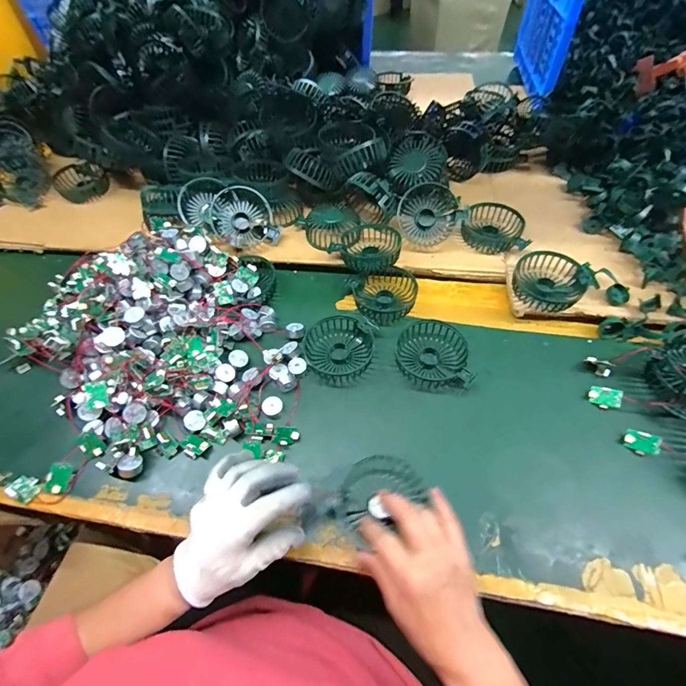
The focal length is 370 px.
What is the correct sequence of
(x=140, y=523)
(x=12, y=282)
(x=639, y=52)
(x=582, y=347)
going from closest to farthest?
(x=140, y=523)
(x=582, y=347)
(x=12, y=282)
(x=639, y=52)

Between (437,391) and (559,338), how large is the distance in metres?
0.189

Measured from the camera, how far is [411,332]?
0.488 meters

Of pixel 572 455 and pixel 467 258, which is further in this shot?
pixel 467 258

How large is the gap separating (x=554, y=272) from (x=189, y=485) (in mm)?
541

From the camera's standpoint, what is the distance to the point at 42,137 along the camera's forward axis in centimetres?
72.7

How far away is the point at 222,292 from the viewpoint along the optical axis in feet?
1.656

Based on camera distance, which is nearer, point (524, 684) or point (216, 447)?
point (524, 684)

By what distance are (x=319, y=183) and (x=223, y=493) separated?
0.468m

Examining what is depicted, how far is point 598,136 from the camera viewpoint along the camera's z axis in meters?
0.652

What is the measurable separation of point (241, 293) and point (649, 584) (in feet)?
1.767

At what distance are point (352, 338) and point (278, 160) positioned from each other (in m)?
0.338

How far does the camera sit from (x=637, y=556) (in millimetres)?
347

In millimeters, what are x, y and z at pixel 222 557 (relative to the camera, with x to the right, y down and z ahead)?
(-102, 182, 315)

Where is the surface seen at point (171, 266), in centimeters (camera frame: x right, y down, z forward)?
(-22.5, -10.0, 48.9)

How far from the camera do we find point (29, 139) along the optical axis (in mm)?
720

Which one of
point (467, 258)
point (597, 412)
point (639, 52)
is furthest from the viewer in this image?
point (639, 52)

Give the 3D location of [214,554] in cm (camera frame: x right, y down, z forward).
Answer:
(-10.9, 17.9, 31.6)

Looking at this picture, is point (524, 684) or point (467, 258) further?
point (467, 258)

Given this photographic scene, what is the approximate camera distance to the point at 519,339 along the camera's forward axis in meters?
0.497

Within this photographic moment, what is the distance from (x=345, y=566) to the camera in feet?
1.173

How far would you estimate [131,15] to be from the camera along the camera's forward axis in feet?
2.404

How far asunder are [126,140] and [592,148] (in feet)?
2.703
